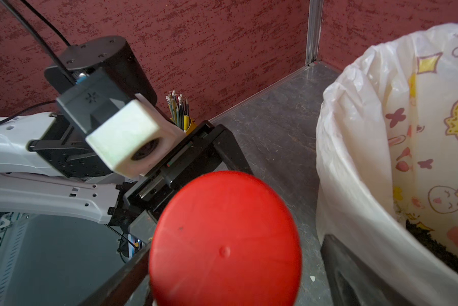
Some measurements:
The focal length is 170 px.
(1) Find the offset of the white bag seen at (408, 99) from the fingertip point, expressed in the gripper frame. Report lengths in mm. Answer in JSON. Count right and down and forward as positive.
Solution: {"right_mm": 199, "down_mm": -47, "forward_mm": 148}
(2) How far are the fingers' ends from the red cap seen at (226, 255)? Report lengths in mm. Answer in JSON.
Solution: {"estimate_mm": 31}
